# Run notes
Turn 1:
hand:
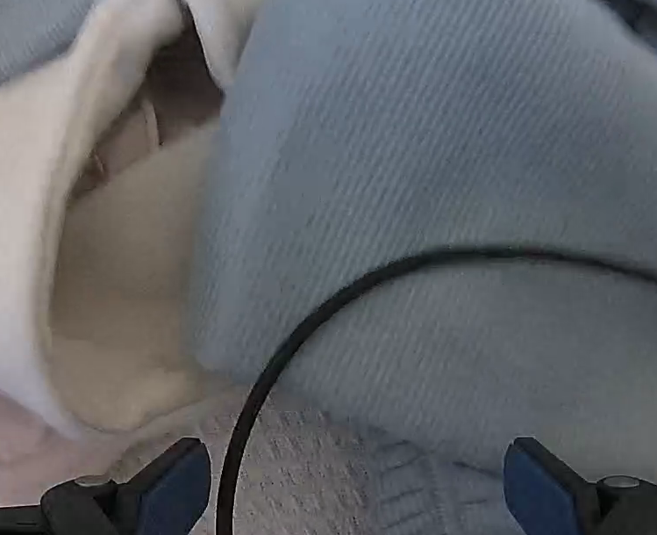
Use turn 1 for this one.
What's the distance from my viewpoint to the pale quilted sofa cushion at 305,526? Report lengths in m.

0.208

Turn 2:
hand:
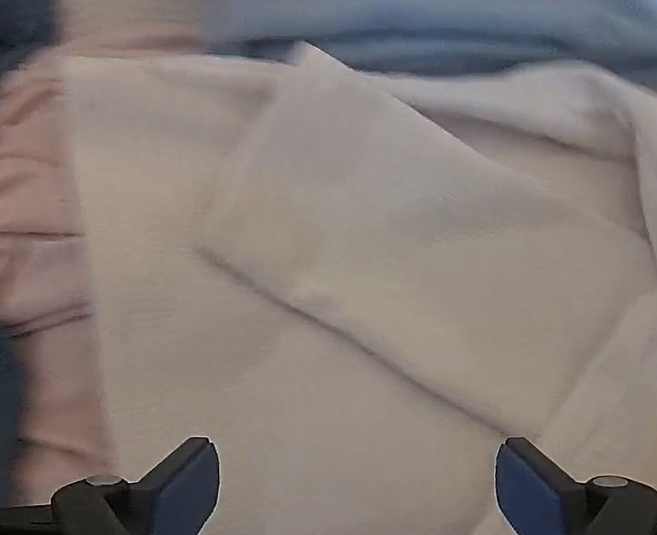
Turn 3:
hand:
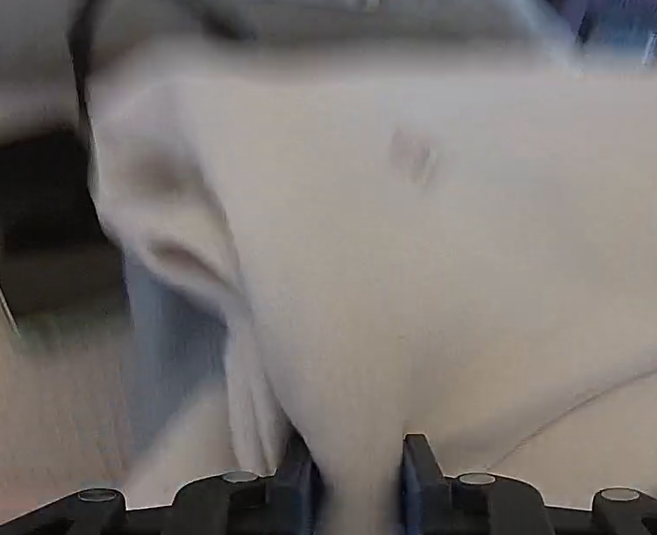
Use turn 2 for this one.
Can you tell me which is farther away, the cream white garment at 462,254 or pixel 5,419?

cream white garment at 462,254

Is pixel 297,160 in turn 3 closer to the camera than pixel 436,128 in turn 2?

yes

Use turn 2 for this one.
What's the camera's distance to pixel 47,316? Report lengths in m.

0.220

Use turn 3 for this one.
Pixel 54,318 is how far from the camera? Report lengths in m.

0.246

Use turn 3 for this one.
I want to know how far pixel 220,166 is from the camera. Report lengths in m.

0.150

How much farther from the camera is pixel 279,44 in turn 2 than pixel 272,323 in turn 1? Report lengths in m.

0.100

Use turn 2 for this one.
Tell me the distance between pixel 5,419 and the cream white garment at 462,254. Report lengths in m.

0.173

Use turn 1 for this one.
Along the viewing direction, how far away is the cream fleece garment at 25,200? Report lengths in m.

0.151

